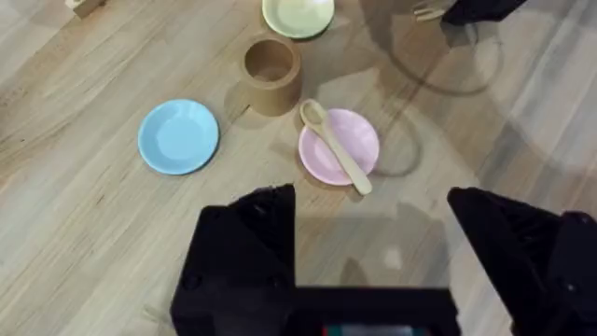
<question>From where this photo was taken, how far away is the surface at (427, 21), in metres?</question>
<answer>0.384m</answer>
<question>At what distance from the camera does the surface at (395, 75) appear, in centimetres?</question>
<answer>36.7cm</answer>
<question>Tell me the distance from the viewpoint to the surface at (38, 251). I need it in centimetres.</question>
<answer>31.8cm</answer>
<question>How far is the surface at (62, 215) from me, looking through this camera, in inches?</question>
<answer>12.9in</answer>
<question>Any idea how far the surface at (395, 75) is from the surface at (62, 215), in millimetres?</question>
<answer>365mm</answer>
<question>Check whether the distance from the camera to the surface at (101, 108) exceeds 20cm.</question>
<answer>yes</answer>
